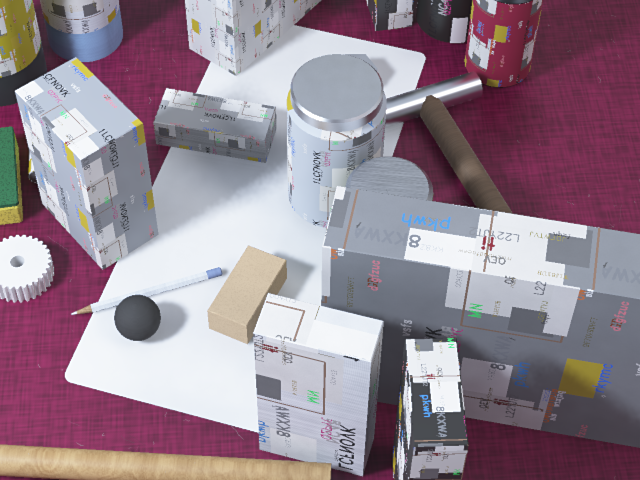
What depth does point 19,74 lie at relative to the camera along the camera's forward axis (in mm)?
1346

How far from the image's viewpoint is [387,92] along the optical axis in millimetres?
1384

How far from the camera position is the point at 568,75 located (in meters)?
1.400

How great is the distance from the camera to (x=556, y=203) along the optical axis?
4.277 feet

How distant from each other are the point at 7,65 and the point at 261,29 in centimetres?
24.9

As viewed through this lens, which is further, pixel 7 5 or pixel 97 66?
pixel 97 66

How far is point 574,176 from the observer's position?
4.341ft

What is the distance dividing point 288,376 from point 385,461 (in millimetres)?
152

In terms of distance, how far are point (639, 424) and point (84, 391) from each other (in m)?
0.459

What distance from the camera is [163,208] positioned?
129.5 centimetres

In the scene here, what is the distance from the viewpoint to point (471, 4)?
1.376m

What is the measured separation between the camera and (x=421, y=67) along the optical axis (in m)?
1.404

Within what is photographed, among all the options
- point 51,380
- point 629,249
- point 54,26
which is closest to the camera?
point 629,249

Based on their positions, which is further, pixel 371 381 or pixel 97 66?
pixel 97 66

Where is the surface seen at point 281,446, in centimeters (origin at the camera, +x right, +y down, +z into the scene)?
(-3.1, 16.7, 113.2)

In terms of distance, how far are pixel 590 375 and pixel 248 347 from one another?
0.299 meters

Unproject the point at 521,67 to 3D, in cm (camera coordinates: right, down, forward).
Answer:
(19.7, -16.9, 136.9)

